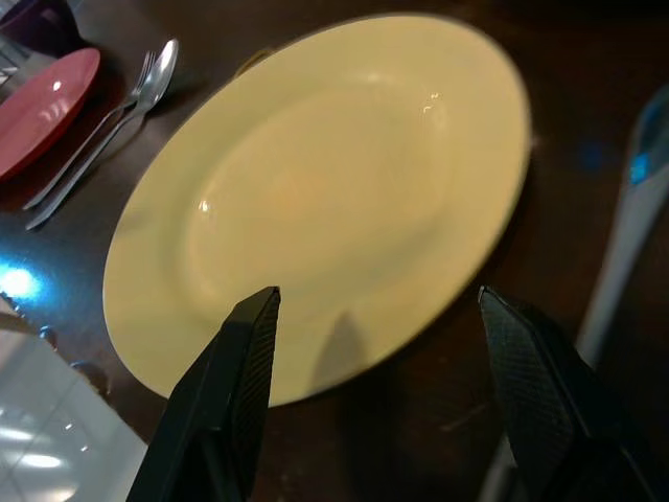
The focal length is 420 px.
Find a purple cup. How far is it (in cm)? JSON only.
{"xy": [43, 25], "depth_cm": 50.3}
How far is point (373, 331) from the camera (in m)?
0.13
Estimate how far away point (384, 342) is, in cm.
12.5
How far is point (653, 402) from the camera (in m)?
0.11
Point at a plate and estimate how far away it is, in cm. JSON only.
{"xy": [349, 175], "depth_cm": 19.1}
